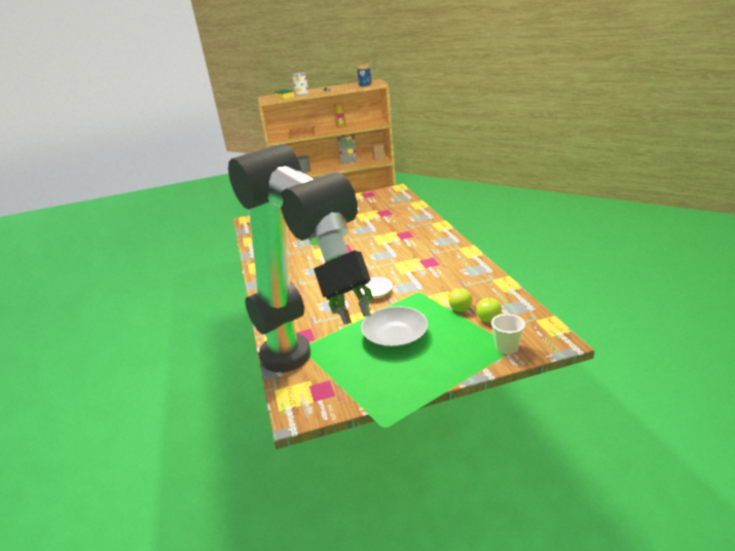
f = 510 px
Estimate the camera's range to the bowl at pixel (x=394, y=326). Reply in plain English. The camera is separated from the bowl at pixel (x=394, y=326) by 150 cm.
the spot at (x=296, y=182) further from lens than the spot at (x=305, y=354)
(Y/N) N.
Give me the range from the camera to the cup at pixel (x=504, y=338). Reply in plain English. In camera coordinates, the cup at pixel (x=504, y=338) has a depth of 132 cm.
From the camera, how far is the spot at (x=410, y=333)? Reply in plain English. In camera coordinates, the spot at (x=410, y=333) has a depth of 146 cm.
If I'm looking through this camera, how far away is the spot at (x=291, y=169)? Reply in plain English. The estimated depth of the spot at (x=291, y=169) from the camera is 105 cm.
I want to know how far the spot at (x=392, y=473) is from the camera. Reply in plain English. In camera coordinates, the spot at (x=392, y=473) has a depth of 194 cm.
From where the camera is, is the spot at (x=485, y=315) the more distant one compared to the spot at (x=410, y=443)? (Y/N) N.
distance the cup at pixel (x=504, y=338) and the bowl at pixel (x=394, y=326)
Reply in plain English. As the crow flies, the cup at pixel (x=504, y=338) to the bowl at pixel (x=394, y=326) is 33 cm.
